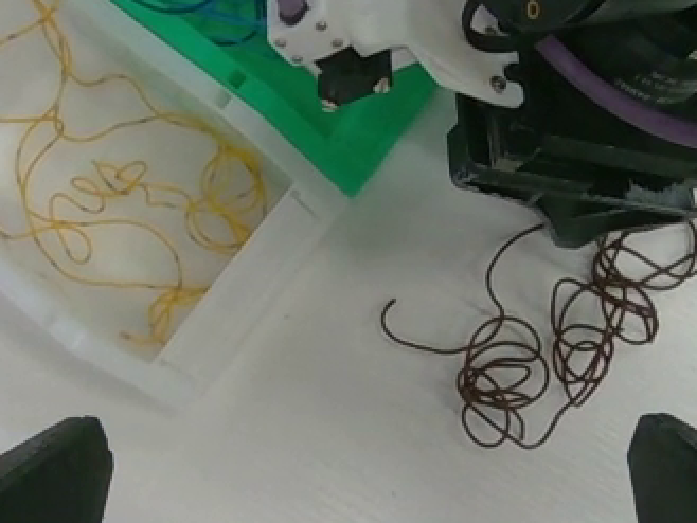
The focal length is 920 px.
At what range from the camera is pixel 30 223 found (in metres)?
0.44

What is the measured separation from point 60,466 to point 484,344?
316 mm

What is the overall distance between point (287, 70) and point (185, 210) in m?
0.08

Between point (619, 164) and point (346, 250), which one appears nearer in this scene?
point (619, 164)

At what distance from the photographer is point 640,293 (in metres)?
0.42

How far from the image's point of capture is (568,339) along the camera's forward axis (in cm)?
42.0

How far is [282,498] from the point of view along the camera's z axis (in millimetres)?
423

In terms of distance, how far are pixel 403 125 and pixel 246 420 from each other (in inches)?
6.09

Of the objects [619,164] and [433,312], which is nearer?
[619,164]

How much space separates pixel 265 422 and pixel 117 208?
125mm

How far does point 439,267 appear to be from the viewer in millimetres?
432

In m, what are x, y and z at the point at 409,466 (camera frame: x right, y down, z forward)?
(0.029, 0.095, 0.419)

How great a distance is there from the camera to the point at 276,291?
0.42 metres

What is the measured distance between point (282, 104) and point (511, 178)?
0.356ft

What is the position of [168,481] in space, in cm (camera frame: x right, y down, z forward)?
(-8.5, 10.4, 43.0)

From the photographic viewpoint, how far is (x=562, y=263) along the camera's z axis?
1.400 ft

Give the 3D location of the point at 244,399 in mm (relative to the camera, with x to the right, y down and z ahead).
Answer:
(-49, 65, 432)

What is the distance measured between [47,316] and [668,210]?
0.812 feet

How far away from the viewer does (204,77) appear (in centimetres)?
37.6

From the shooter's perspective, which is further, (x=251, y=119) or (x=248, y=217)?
(x=248, y=217)

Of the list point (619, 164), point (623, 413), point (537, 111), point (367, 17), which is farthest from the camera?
point (623, 413)

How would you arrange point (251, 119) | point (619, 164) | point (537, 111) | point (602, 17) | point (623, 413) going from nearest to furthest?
point (602, 17)
point (537, 111)
point (619, 164)
point (251, 119)
point (623, 413)

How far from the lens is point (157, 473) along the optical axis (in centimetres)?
43.1
